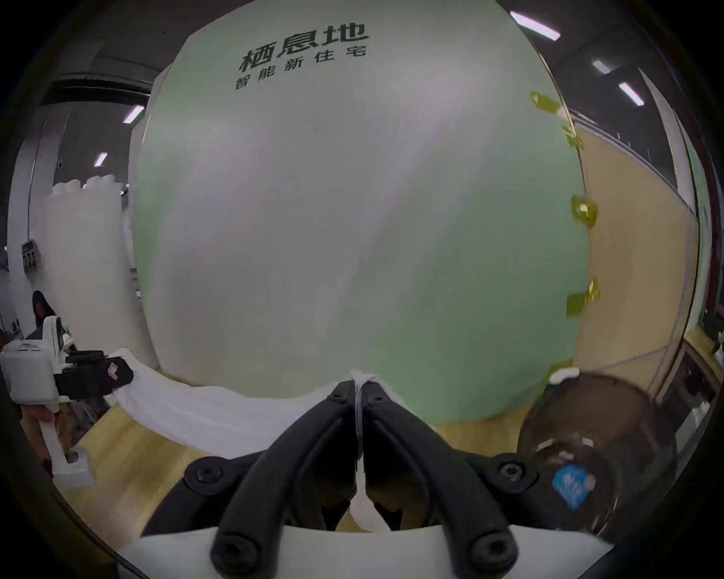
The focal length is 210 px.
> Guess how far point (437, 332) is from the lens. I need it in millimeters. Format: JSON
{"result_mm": 335}
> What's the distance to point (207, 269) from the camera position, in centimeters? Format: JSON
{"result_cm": 37.1}
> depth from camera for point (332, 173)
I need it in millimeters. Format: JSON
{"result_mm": 305}
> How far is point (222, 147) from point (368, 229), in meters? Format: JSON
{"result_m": 0.357}
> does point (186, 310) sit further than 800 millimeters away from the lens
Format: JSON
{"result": false}
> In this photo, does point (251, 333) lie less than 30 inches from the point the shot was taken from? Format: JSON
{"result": true}
